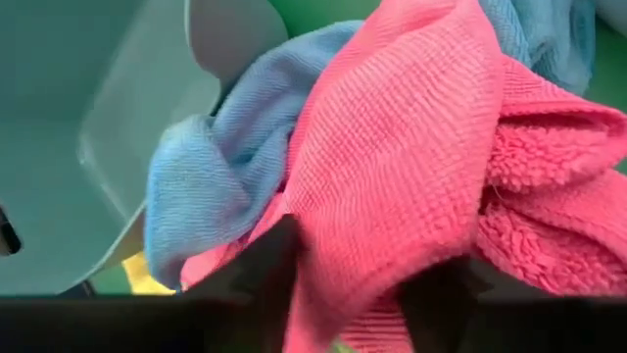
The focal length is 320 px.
depth from camera for the pink towel at pixel (411, 156)
About 8.7 centimetres from the camera.
The gripper should point straight at the pink towel at pixel (411, 156). How far must it move in each in-plane direction?
That's 1.7 centimetres right and 3.0 centimetres up.
